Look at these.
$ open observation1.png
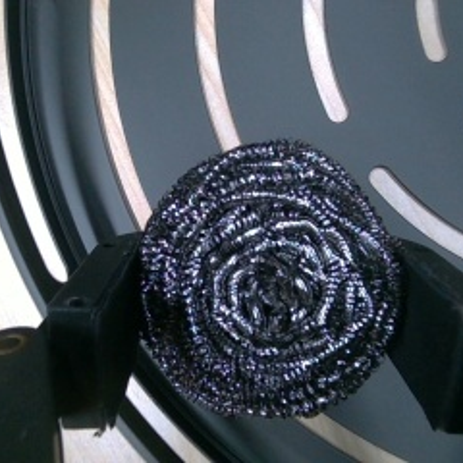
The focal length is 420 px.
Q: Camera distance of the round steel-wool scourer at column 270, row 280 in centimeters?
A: Approximately 7.2cm.
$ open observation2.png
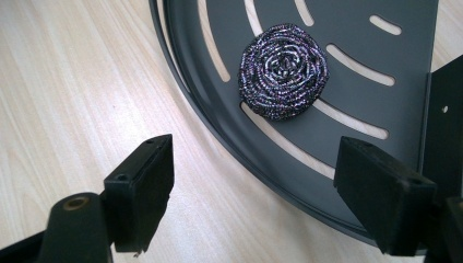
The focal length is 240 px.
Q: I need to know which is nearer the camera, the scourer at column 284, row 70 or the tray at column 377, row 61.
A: The scourer.
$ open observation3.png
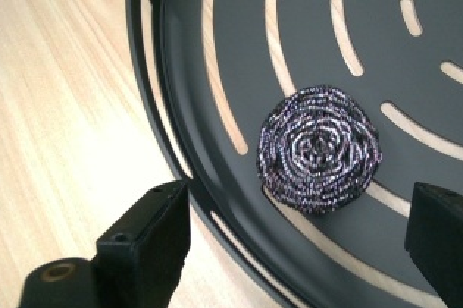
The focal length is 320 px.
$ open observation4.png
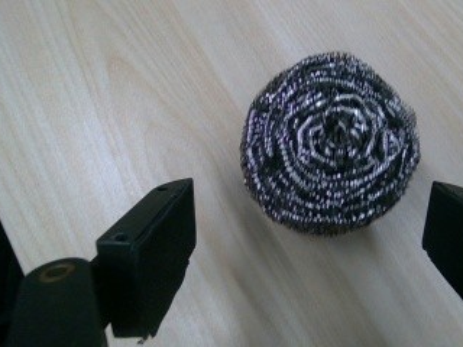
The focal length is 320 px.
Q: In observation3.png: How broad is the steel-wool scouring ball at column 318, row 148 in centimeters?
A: Approximately 5.7cm.
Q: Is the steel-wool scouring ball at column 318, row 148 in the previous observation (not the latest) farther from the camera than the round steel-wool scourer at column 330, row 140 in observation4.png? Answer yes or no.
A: Yes.
